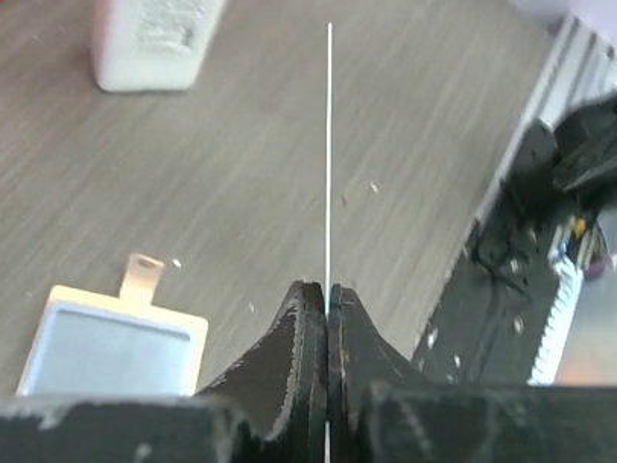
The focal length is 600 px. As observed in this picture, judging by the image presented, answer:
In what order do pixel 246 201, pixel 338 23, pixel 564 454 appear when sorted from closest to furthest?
pixel 564 454, pixel 246 201, pixel 338 23

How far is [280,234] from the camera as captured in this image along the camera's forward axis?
0.47 metres

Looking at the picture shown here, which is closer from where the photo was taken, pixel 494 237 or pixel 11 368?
pixel 11 368

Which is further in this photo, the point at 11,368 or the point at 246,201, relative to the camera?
the point at 246,201

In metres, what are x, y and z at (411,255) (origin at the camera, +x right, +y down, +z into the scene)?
(0.088, 0.021, 0.510)

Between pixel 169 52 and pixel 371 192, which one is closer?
pixel 169 52

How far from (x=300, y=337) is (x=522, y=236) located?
0.49m

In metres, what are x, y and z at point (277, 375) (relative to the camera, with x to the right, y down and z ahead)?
(-0.004, 0.021, 0.087)

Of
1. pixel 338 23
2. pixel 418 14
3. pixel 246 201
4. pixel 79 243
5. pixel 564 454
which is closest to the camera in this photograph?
pixel 564 454

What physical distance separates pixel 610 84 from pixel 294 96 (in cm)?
43.5

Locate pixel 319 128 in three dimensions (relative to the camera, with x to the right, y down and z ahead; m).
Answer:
(0.010, -0.091, 0.522)

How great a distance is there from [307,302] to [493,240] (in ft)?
1.48

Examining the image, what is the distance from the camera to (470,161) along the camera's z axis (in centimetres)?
57.8

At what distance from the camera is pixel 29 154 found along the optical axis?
1.373ft

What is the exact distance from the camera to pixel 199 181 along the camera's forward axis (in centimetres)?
45.9

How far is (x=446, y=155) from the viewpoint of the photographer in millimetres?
567

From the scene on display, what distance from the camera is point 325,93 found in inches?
21.20

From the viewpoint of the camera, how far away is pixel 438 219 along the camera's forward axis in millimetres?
536

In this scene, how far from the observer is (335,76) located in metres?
0.55

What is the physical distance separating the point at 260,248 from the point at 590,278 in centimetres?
34.1

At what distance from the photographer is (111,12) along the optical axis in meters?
0.38

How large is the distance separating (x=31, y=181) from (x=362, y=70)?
1.016ft

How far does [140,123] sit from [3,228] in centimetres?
12.4
